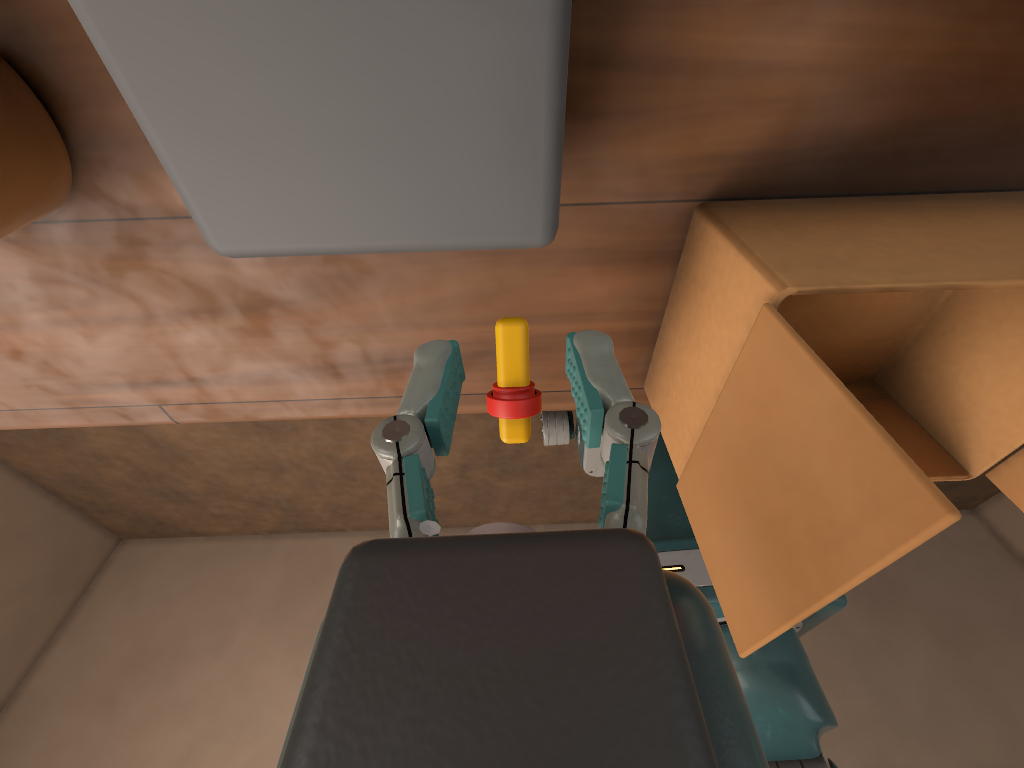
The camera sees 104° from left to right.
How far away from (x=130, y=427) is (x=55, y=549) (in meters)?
0.886

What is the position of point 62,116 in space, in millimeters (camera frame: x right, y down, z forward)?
(-202, -120, 179)

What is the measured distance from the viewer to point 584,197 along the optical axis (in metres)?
0.209

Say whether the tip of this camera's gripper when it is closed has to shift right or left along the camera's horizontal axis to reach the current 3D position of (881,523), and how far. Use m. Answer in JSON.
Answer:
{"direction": "right", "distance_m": 0.097}

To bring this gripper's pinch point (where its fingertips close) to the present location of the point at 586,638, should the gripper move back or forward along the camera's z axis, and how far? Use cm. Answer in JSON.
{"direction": "back", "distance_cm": 8.8}

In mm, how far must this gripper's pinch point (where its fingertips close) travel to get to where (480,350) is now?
161

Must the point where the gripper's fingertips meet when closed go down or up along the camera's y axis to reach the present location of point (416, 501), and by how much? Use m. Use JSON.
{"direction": "down", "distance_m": 0.027}

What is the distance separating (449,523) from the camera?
202.0 centimetres

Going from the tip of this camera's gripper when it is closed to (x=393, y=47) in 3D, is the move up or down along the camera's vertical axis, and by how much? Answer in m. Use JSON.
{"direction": "up", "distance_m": 0.094}

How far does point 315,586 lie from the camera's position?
1.859 m

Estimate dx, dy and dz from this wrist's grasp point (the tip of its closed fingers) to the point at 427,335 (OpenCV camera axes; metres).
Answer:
(-0.058, -0.030, 0.148)

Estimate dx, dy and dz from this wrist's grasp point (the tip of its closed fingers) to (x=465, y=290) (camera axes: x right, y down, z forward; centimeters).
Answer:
(-2.9, -5.5, 12.5)

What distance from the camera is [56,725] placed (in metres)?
1.515

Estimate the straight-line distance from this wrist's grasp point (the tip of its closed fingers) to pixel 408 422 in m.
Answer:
0.037

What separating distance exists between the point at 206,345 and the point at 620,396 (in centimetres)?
29.0

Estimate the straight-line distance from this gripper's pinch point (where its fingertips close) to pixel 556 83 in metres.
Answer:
0.090

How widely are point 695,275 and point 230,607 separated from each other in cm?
235.8

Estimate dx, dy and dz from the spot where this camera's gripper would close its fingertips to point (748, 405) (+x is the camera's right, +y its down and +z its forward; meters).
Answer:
(0.096, 0.012, 0.042)

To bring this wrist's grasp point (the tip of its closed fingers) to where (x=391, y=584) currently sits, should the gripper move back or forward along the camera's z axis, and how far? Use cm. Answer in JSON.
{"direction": "back", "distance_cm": 8.4}

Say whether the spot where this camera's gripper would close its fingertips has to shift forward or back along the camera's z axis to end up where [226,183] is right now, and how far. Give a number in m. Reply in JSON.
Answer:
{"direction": "forward", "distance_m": 0.018}
